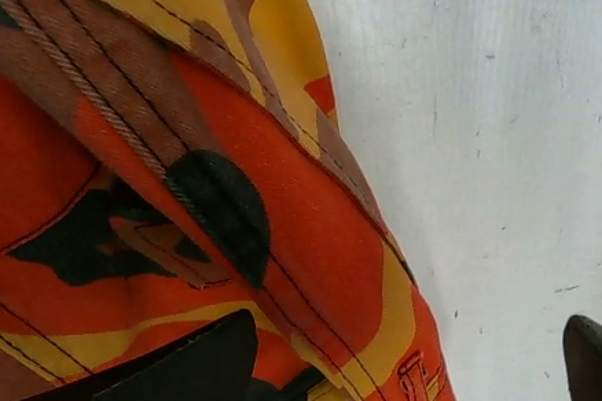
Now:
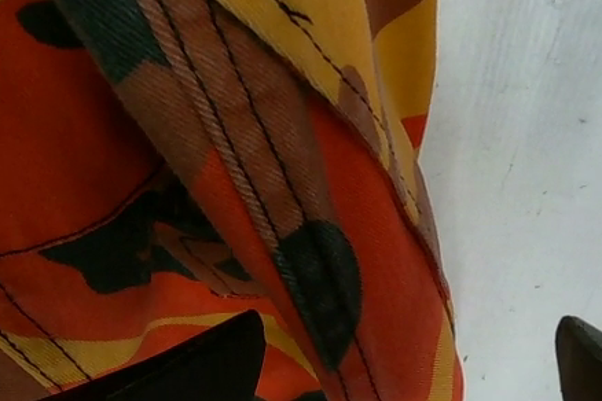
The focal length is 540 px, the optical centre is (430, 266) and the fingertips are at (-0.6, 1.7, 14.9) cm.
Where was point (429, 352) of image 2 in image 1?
[367, 275]
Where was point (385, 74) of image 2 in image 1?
[269, 42]
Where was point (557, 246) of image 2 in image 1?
[508, 184]
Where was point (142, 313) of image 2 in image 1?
[124, 308]
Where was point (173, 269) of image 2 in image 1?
[151, 270]
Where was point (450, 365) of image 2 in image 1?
[402, 293]
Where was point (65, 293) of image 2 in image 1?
[42, 289]
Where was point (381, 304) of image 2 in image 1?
[292, 225]
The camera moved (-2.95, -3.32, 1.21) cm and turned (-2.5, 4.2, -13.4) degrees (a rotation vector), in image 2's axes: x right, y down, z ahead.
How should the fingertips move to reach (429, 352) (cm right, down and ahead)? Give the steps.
Match in image 1: (367, 275)
Lens distortion: small
Corrected for the turn = (367, 275) rotated by (2.5, -4.2, 13.4) degrees = (329, 232)
Parallax in y = 232 − 352 = -120 px
Pixels from centre = 232 − 266 = -34 px
Depth = (focal length × move down − pixels from centre × move ahead) / parallax = (540 × (-3.32) − (-34) × 1.21) / (-120) = (-1792.8 − (-41.14)) / (-120) = -1751.66 / (-120) = 14.6 cm
Right of the camera = (x − centre x) × depth / focal length = (429 − 430) × 14.6 / 540 = 0.0 cm
Down from the camera = (y − centre y) × depth / focal length = (352 − 266) × 14.6 / 540 = 2.3 cm
From the fingertips = (right, down, depth) − fingertips = (0.0, 2.3, 14.6) − (-0.6, 1.7, 14.9) = (0.6, 0.6, -0.3) cm
Between the fingers? yes
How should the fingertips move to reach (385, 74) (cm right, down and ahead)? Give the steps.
Match in image 1: (269, 42)
Lens distortion: small
Corrected for the turn = (269, 42) rotated by (2.5, -4.2, 13.4) degrees = (284, -29)
Parallax in y = -29 − 74 = -103 px
Pixels from centre = -29 − 266 = -295 px
Depth = (focal length × move down − pixels from centre × move ahead) / parallax = (540 × (-3.32) − (-295) × 1.21) / (-103) = (-1792.8 − (-356.95)) / (-103) = -1435.85 / (-103) = 13.9 cm
Right of the camera = (x − centre x) × depth / focal length = (385 − 430) × 13.9 / 540 = -1.2 cm
Down from the camera = (y − centre y) × depth / focal length = (74 − 266) × 13.9 / 540 = -4.9 cm
From the fingertips = (right, down, depth) − fingertips = (-1.2, -4.9, 13.9) − (-0.6, 1.7, 14.9) = (-0.6, -6.6, -1.0) cm
Between the fingers? no
